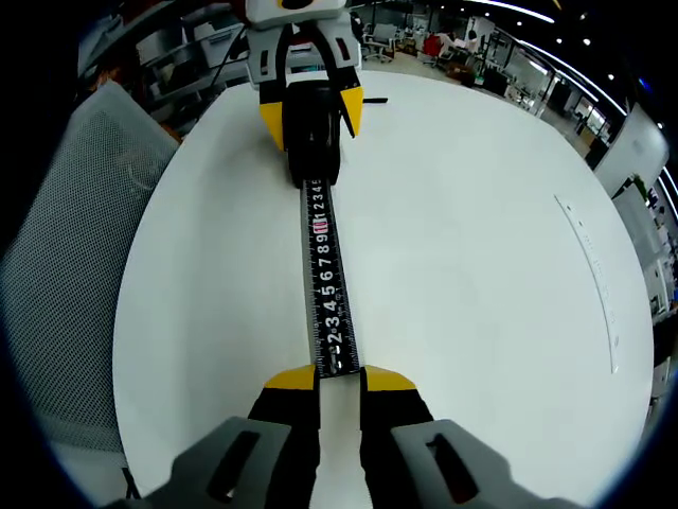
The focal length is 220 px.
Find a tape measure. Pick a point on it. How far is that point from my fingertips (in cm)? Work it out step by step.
Where the fingertips would meet: at (349, 364), depth ≈ 12.5 cm
Tape measure: at (328, 306), depth ≈ 13.3 cm
Forward = object depth − fingertip depth = 13.3 − 12.5 = 0.8 cm
Right of the fingertips ≈ -1.3 cm
Down from the fingertips ≈ -3.5 cm
Distance = √(forward² + right² + down²) = √(0.8² + (-1.3)² + (-3.5)²) = 3.8 cm
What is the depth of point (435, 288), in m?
0.15
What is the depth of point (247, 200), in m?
0.18
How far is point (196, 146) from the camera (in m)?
0.24
